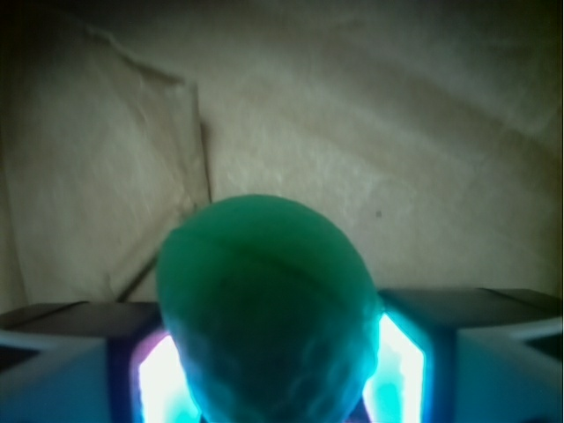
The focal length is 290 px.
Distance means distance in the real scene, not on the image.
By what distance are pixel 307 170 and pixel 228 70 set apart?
31 millimetres

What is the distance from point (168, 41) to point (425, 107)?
0.210 ft

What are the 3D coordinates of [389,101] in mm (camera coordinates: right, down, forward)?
(29, -27, 68)

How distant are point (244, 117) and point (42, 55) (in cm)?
5.8

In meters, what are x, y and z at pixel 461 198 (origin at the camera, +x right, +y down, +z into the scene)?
(0.049, -0.004, 0.071)

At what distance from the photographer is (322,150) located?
7.1cm

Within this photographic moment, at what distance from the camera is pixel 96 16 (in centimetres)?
6.8

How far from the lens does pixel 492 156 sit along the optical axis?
0.070 metres

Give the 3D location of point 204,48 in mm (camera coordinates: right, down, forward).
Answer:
(-15, -40, 68)

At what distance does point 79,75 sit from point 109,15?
0.056ft

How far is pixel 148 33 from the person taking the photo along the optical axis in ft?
0.222

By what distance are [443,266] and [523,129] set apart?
0.041m

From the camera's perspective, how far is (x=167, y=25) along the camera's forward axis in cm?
6.8

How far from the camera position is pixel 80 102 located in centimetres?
7.2

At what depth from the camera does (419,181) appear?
71 mm

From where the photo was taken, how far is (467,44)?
0.065m

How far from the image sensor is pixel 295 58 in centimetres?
6.8

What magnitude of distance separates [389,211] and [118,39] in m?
0.080
